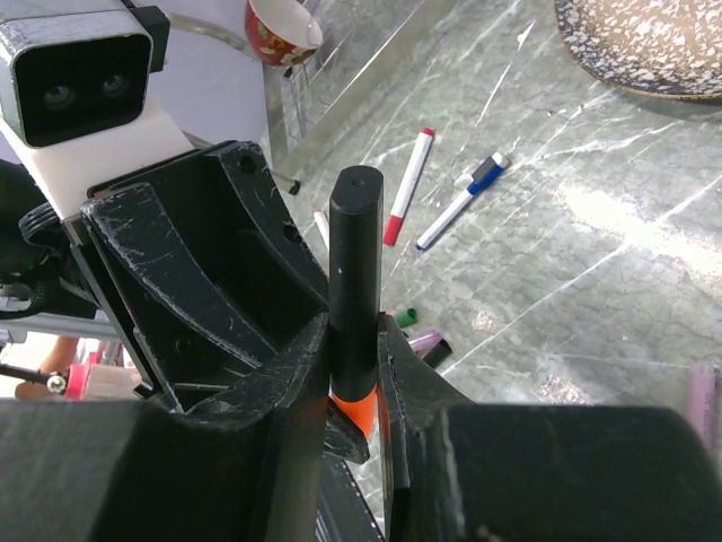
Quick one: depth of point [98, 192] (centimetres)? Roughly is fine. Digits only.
15
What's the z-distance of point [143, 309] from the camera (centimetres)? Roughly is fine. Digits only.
16
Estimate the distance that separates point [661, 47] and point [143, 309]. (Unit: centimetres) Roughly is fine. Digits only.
33
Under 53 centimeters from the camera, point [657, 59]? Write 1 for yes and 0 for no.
1
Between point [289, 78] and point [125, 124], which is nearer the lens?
point [125, 124]
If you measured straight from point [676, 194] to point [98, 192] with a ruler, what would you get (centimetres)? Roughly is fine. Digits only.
30
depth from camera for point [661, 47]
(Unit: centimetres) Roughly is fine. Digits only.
28
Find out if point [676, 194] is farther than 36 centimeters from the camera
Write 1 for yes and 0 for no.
0
